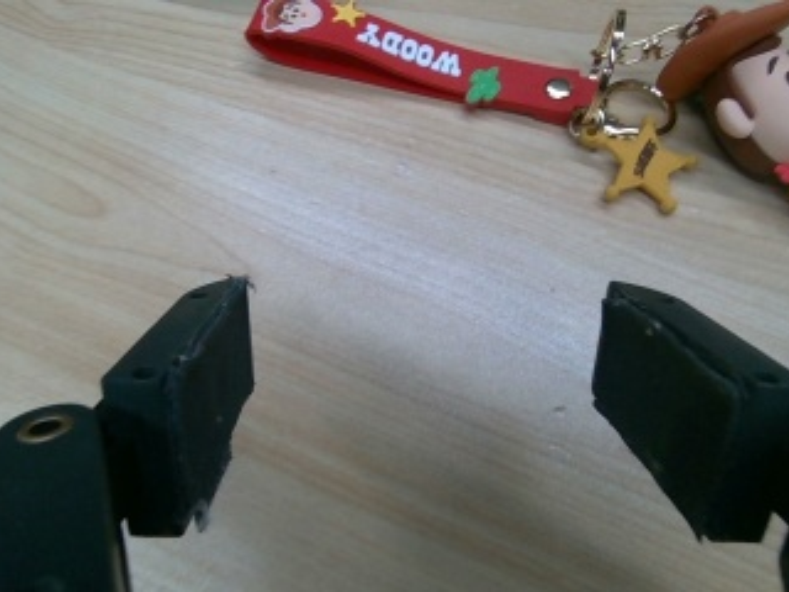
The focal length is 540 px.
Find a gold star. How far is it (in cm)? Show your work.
Position in the image: (649, 164)
Opposite edges: (598, 131), (674, 198)
Span in pixels = sqrt((674 - 598)**2 + (198 - 131)**2) = 101 px
Actual span ~ 2.8 cm
Distance from the camera = focal length * actual span / span in pixels = 540 * 2.8 / 101 = 15.0 cm
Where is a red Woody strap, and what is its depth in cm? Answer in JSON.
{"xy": [316, 35], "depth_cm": 15.7}
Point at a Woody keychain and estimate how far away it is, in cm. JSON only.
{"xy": [733, 67], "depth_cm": 14.3}
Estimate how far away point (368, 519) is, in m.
0.120
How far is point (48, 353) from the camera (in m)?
0.136
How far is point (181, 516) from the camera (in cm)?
7.0
